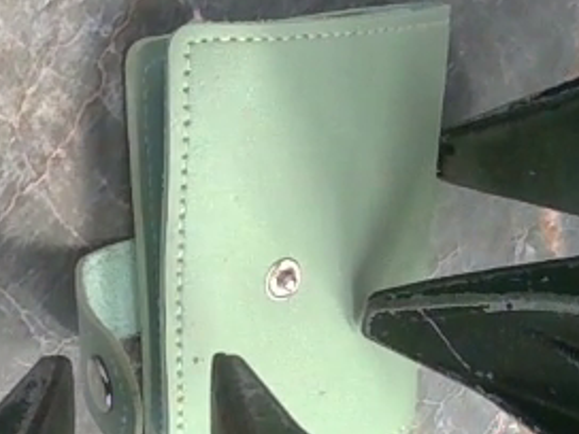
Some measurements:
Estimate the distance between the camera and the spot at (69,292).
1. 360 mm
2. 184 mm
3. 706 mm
2
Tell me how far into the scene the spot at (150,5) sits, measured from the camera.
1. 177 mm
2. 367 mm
1
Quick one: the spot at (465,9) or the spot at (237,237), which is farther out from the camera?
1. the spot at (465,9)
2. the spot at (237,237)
1
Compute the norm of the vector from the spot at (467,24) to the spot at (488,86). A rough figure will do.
19 mm
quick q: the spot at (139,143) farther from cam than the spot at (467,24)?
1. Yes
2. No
2
